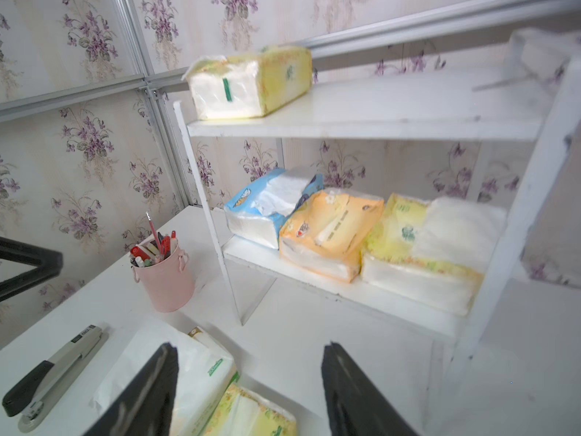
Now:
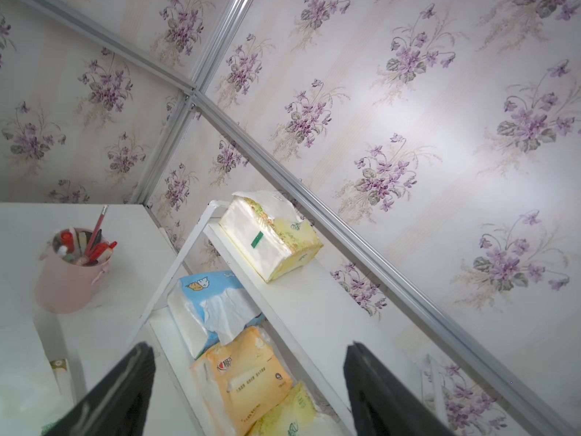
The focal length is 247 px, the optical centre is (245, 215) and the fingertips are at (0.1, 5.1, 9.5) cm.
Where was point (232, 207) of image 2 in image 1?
[193, 91]
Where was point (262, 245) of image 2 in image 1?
[234, 88]
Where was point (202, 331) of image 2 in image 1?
[265, 221]
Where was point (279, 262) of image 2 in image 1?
[256, 83]
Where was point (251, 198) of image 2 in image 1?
[196, 64]
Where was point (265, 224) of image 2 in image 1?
[223, 70]
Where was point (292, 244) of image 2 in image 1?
[255, 56]
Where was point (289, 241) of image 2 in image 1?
[251, 58]
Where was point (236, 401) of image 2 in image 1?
[331, 246]
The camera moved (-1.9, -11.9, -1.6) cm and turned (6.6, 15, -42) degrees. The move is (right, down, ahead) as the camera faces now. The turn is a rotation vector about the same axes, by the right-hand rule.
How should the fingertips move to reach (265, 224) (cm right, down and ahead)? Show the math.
Match in image 1: (223, 70)
Lens distortion: small
Without the rotation = (223, 70) rotated by (-6.6, -15, 42) degrees = (254, 103)
Shift in y = 103 - 224 = -121 px
Pixels from centre = 103 - 215 = -112 px
Depth = (focal length * move down - pixels from centre * move ahead) / shift = (247 * (-11.9) - (-112) * (-1.6)) / (-121) = (-2939.3 - 179.2) / (-121) = -3118.5 / (-121) = 25.8 cm
Right of the camera = (x - centre x) * depth / focal length = (265 - 245) * 25.8 / 247 = 2.1 cm
Down from the camera = (y - centre y) * depth / focal length = (224 - 215) * 25.8 / 247 = 0.9 cm
Offset = (right, down, depth) - fingertips = (2.1, 0.9, 25.8) - (0.1, 5.1, 9.5) = (2.0, -4.2, 16.3) cm
Is that point where the fingertips would close? no
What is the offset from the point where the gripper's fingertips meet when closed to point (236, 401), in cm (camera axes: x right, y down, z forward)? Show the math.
Match in image 1: (331, 246)
Lens distortion: small, but non-square pixels can throw off triangulation
Depth by eye ≈ 30.3 cm
Right of the camera ≈ -1.1 cm
Down from the camera ≈ 21.3 cm
Offset = (right, down, depth) - fingertips = (-1.1, 21.3, 30.3) - (0.1, 5.1, 9.5) = (-1.2, 16.2, 20.8) cm
Is that point where the fingertips would close? no
